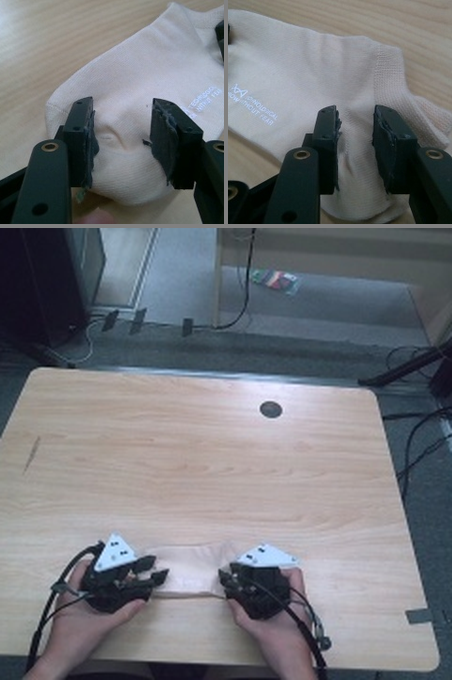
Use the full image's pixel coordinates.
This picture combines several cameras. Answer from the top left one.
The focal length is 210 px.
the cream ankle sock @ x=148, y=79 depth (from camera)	13.1 centimetres
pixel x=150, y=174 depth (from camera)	9.3 centimetres
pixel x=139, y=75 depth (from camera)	13.0 centimetres
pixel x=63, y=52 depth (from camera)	14.1 centimetres
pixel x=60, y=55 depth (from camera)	13.9 centimetres
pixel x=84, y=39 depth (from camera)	15.1 centimetres
